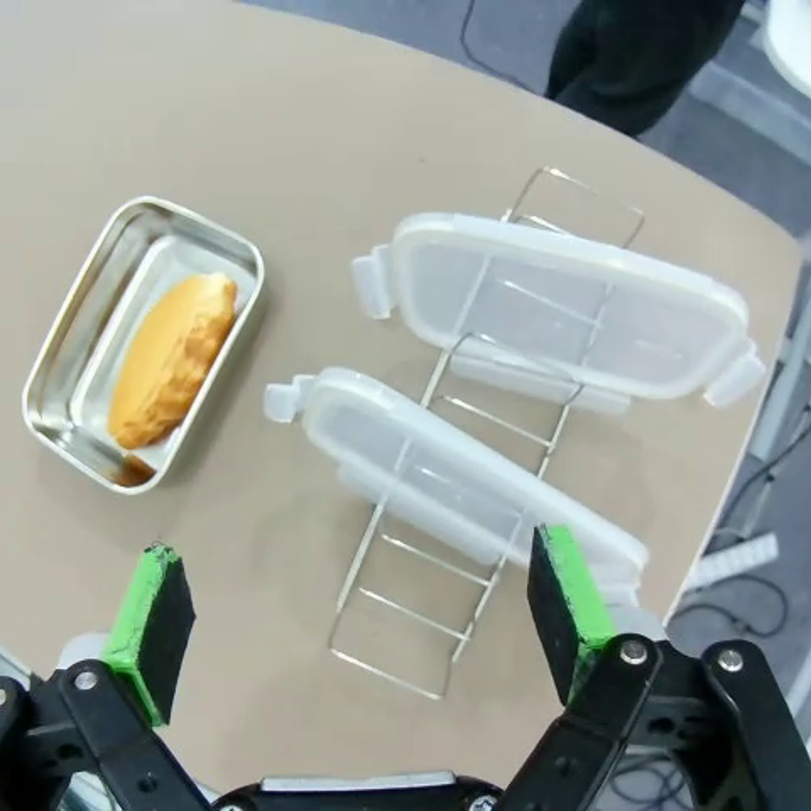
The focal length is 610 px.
The object referred to as the bun is roughly 0.142m long.
The estimated depth of the bun from the camera is 0.400m.
